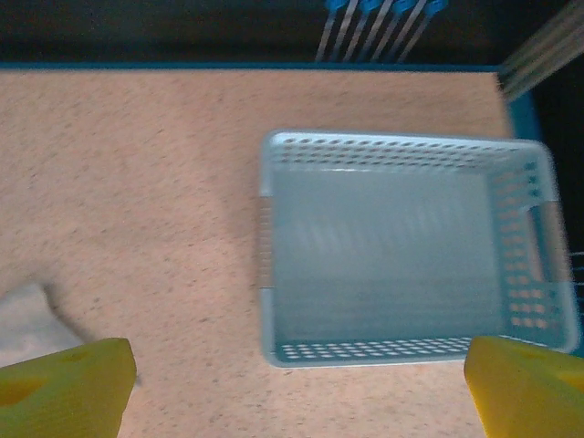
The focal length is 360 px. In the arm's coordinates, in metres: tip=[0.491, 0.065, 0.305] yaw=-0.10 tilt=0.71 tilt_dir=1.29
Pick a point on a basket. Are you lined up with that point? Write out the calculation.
Basket: pixel (408, 245)
Spot straight below the gripper: (256, 319)
Error right in the image ~ 0.172 m
Error up in the image ~ 0.080 m
Image right, in the arm's axes = (cos(yaw), sin(yaw)) = (cos(-0.10), sin(-0.10)) = (0.995, -0.100)
Image up, in the arm's axes = (-sin(yaw), cos(yaw)) = (0.100, 0.995)
Move = error right * image right + error up * image up = 0.172 * (0.995, -0.100) + 0.080 * (0.100, 0.995) = (0.179, 0.062) m
Goal = tip + move = (0.491, 0.065) + (0.179, 0.062) = (0.670, 0.127) m
Distance to move = sqrt(0.179**2 + 0.062**2) = 0.189 m
Lined up (within 0.02 m)? 0.189 >= 0.02, so no
